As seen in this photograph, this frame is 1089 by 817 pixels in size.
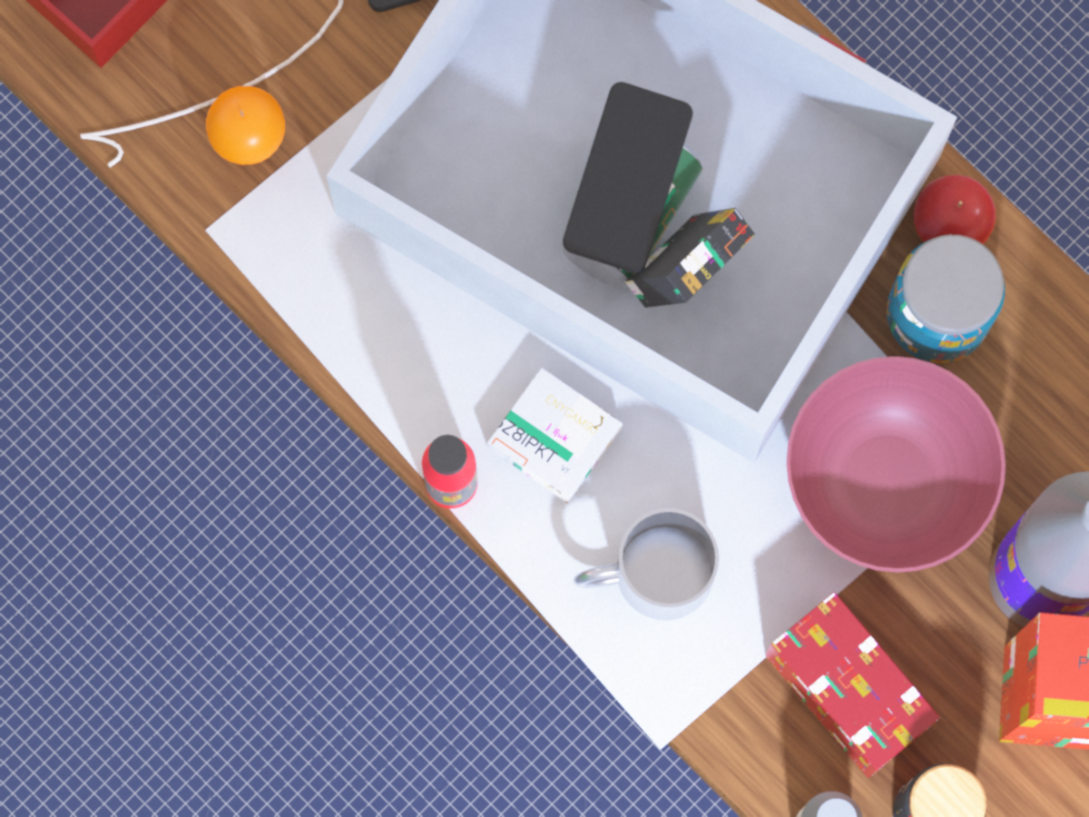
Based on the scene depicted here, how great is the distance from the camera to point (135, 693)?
3531 mm

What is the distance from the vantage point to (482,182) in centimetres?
280.5

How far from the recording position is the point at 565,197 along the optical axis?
2.80m

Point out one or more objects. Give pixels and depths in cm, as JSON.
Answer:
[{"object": "box", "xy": [851, 684], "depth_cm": 265.7}, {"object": "bottle", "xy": [449, 471], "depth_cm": 262.9}]

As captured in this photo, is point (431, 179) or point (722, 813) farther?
point (722, 813)

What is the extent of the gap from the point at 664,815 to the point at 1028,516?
1.05 metres

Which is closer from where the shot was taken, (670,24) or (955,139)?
(670,24)

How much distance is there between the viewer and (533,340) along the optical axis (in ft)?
9.13

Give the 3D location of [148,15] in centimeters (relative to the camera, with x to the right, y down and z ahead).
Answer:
(-32.9, -32.6, 282.8)

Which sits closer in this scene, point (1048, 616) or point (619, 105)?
point (1048, 616)

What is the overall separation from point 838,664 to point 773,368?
263 millimetres

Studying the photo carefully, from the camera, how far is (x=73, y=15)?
9.297 ft

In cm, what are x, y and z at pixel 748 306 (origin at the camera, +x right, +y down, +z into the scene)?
(16.6, -8.3, 278.5)

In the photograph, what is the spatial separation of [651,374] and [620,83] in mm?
242

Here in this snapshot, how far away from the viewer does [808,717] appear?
2.72 m

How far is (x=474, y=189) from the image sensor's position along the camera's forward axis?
280.4 cm

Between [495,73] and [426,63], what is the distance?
10.3cm

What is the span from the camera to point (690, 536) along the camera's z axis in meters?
2.75
